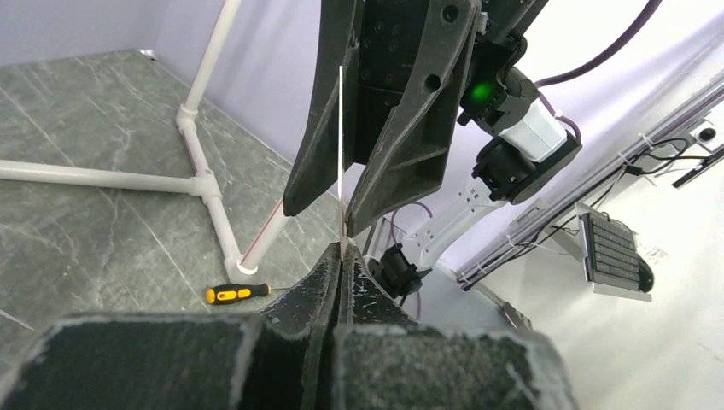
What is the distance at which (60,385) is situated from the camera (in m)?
0.030

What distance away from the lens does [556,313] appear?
3.396 ft

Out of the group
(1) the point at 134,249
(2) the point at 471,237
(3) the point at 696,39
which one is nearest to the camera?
(1) the point at 134,249

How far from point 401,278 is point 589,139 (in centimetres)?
50.8

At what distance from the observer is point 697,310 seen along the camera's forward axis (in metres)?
0.915

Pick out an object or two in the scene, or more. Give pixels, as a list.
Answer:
- card (340,137)

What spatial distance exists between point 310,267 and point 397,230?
0.349 metres

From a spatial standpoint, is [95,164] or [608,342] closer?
[95,164]

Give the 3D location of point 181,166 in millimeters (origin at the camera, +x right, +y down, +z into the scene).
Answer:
(-339, -78, 694)

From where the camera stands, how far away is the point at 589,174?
2.613 ft

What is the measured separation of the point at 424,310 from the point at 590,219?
0.390 m

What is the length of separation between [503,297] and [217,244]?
2.648 feet

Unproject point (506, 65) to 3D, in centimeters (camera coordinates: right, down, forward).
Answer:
(11.8, -11.4, 29.5)

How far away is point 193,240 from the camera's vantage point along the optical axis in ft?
1.959

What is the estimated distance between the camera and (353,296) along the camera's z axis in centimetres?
8.9

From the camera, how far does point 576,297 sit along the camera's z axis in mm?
999

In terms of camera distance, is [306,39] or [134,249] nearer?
[134,249]

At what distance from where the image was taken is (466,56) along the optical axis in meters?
0.185
